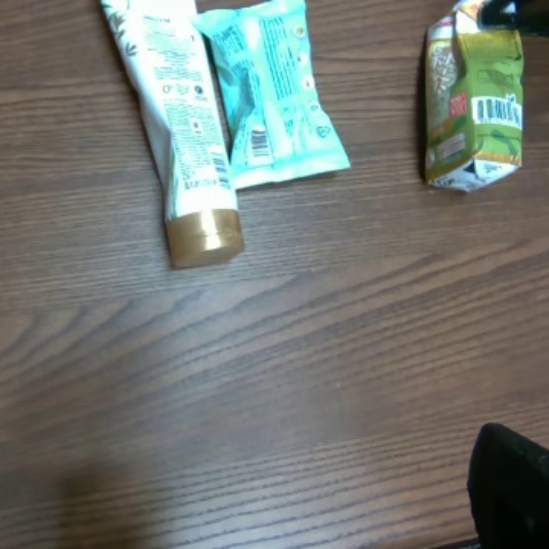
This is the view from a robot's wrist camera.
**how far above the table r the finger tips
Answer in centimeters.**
24.7 centimetres

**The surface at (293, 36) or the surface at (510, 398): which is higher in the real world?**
The surface at (293, 36)

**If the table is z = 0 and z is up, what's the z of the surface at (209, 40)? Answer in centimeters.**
1.9 centimetres

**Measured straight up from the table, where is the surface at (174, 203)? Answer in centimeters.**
4.2 centimetres

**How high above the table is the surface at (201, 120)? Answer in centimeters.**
3.8 centimetres

